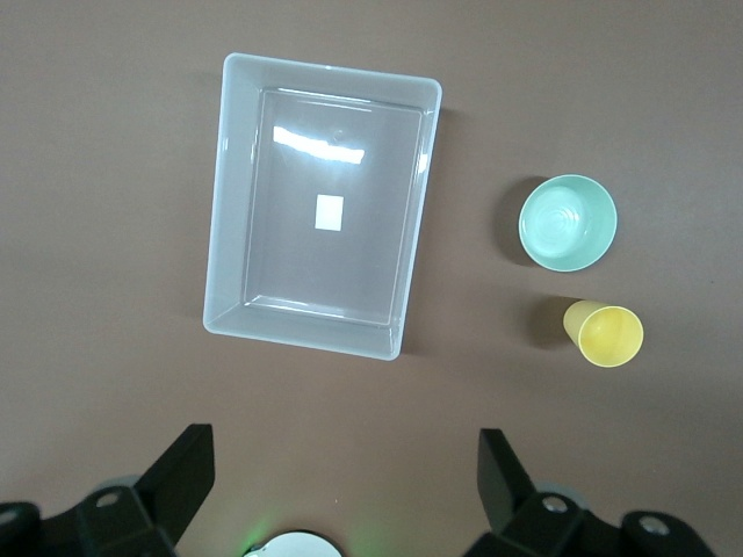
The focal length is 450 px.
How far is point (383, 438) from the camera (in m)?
0.667
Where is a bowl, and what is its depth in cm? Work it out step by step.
Location: (569, 215)
Edges: (532, 258), (603, 188)
Size in the image = √((603 - 532)² + (258 - 188)²) = 100 px
Actual size ≈ 12.2 cm
Distance from the camera = focal length · actual size / size in the image = 450 · 12.2 / 100 = 54.9 cm
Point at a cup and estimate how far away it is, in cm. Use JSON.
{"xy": [607, 333], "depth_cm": 58.6}
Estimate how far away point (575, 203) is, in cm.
59.0
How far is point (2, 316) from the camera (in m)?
0.662
